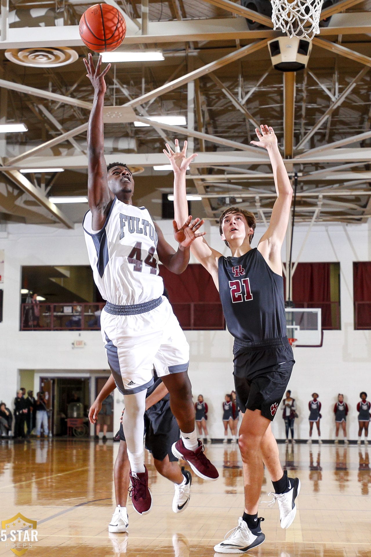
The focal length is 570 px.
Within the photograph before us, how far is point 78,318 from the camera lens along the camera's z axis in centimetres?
2045

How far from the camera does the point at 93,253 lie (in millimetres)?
3887

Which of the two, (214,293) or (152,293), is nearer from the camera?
(152,293)

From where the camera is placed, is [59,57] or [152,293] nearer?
[152,293]

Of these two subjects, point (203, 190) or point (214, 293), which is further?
point (214, 293)

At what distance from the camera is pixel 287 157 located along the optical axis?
14320 millimetres

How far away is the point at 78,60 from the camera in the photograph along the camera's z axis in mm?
13359

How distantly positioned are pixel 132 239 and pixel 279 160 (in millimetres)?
1367

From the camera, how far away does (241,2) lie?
9.28 metres

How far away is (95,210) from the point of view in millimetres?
3730

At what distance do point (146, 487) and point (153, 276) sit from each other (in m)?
1.52

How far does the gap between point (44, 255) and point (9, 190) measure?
2862mm

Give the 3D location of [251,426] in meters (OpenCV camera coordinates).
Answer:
(0.46, 1.04, 4.02)

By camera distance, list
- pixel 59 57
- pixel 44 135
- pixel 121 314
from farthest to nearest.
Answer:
pixel 44 135
pixel 59 57
pixel 121 314

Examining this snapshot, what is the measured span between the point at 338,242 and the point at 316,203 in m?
1.73

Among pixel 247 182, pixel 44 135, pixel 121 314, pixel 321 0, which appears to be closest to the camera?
pixel 121 314

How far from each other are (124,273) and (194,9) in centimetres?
994

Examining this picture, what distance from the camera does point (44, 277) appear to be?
2306 centimetres

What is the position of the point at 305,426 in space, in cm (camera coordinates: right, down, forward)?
(403, 499, 1936)

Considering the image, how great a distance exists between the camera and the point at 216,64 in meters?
10.4

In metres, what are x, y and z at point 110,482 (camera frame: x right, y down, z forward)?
(-1.10, 2.97, 8.38)

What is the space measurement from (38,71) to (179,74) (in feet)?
11.4

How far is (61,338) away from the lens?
66.4 ft
